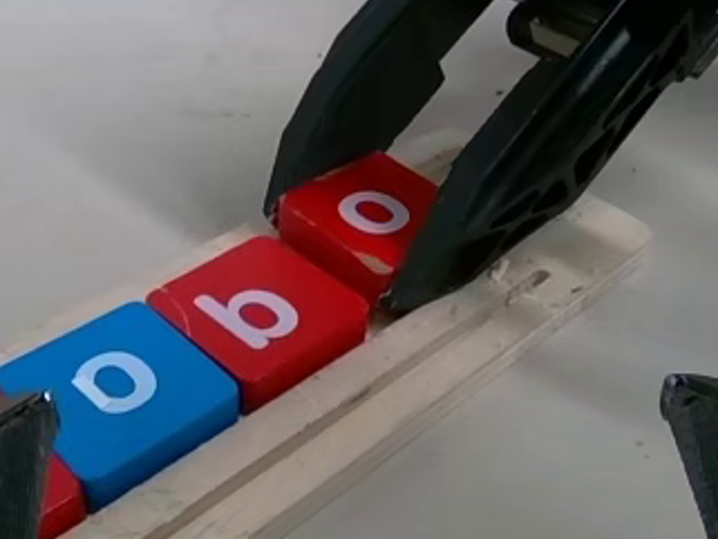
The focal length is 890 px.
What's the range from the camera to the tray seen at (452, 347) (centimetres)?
17.0 cm.

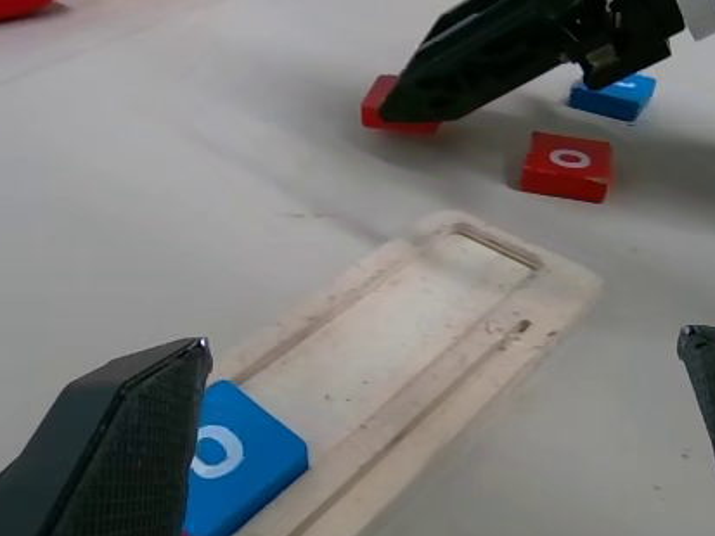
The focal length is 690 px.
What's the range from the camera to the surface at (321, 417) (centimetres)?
16.2 cm.

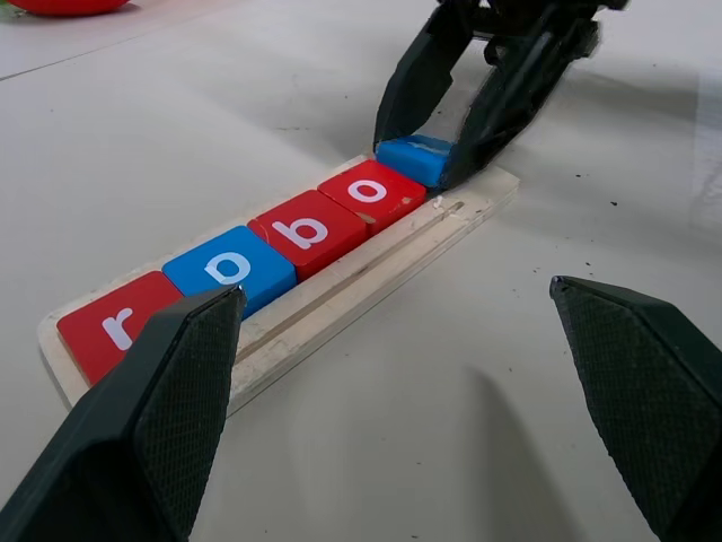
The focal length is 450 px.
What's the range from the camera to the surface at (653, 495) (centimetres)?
6.8 cm.

